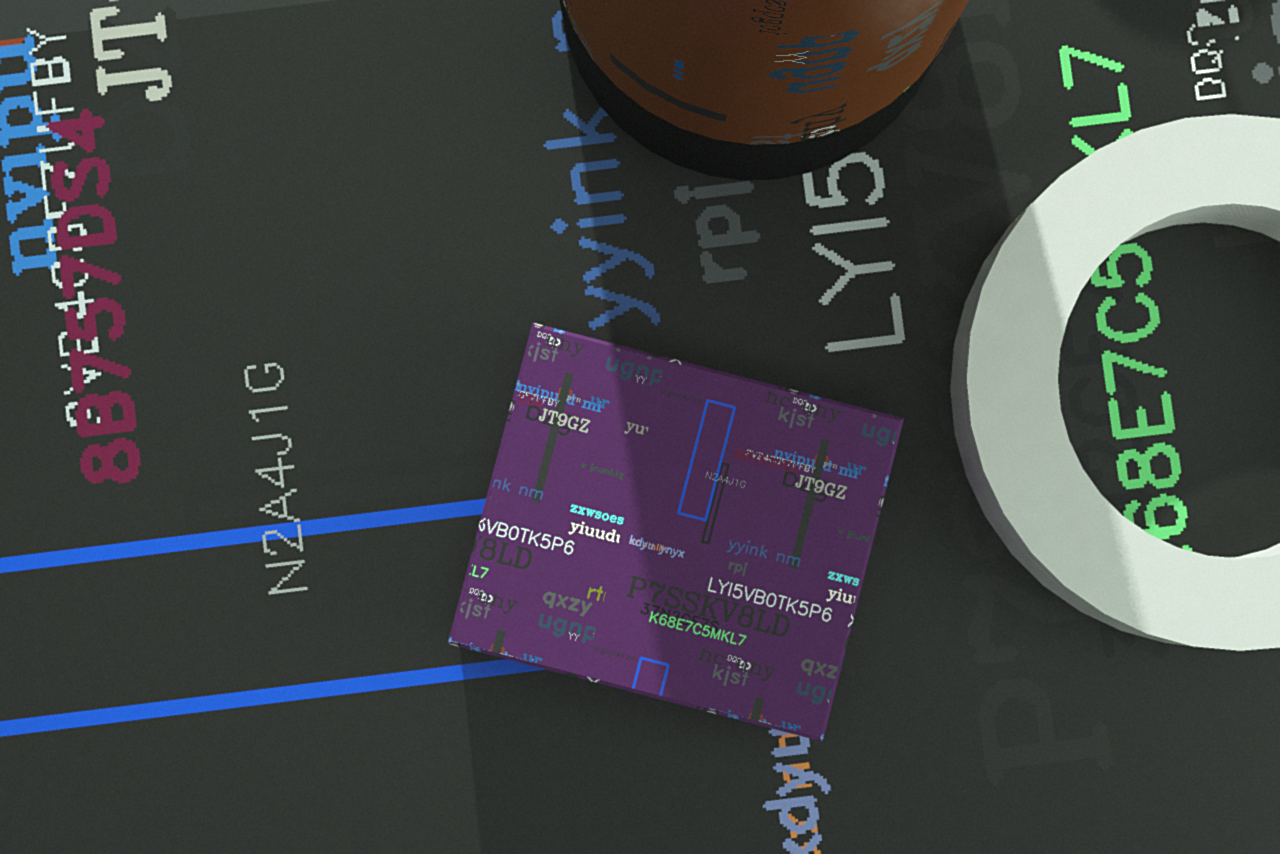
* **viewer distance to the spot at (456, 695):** 0.466m
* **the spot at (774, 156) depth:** 0.447m
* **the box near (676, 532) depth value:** 0.440m
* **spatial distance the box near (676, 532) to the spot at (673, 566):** 0.007m
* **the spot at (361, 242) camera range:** 0.473m
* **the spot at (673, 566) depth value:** 0.439m
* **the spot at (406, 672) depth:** 0.466m
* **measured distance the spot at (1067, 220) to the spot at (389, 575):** 0.168m
